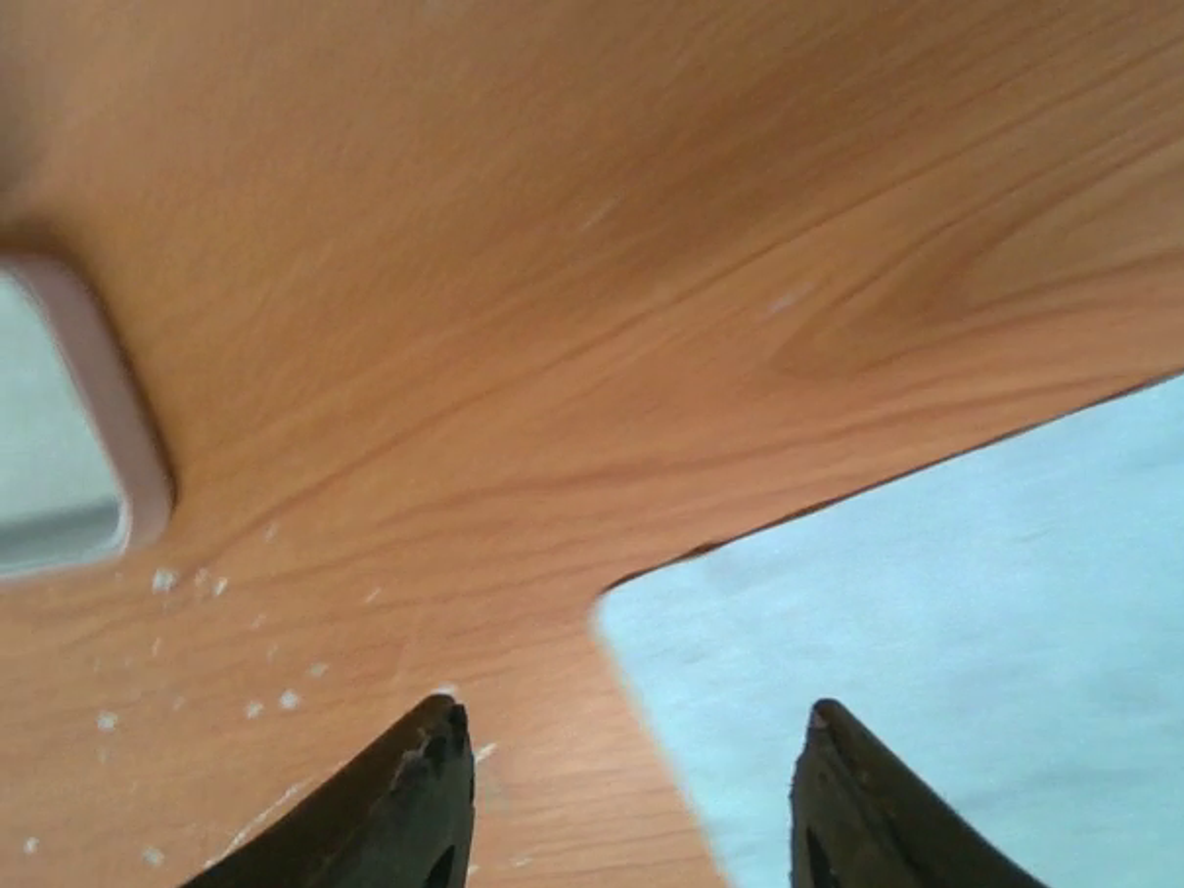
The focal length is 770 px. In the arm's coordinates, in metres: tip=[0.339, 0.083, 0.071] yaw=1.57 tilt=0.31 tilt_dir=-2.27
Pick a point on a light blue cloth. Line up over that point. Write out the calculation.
Light blue cloth: at (1028, 607)
Spot straight below the gripper: (714, 540)
Offset right in the picture: about 0.060 m
Offset up in the picture: about -0.009 m
Picture right, in the arm's axes = (cos(yaw), sin(yaw)) = (cos(1.57), sin(1.57)) = (0.001, 1.000)
Picture up, in the arm's axes = (-sin(yaw), cos(yaw)) = (-1.000, 0.001)
Move = offset right * picture right + offset up * picture up = 0.060 * (0.001, 1.000) + (-0.009) * (-1.000, 0.001) = (0.009, 0.060) m
Goal = tip + move = (0.339, 0.083) + (0.009, 0.060) = (0.348, 0.143) m
Distance to move = sqrt(0.009^2 + 0.060^2) = 0.061 m
Already lined up (within 0.02 m)? 0.061 >= 0.02, so no
